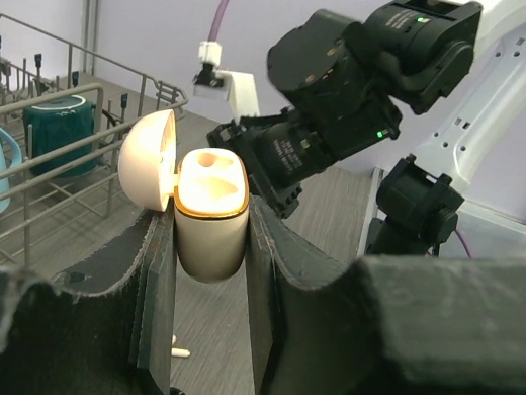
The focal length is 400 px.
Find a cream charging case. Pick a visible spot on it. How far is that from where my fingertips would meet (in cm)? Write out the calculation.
Where the fingertips would meet: at (211, 202), depth ~ 14.9 cm
Cream charging case: at (206, 186), depth ~ 11.6 cm
Ahead = object depth - fingertip depth = 11.6 - 14.9 = -3.3 cm
Right of the fingertips ~ -0.1 cm
Down from the fingertips ~ -0.9 cm
Distance = sqrt(ahead**2 + right**2 + down**2) = sqrt((-3.3)**2 + (-0.1)**2 + (-0.9)**2) = 3.4 cm
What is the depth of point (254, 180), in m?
0.337
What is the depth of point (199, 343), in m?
0.376
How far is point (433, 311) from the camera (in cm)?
3.2
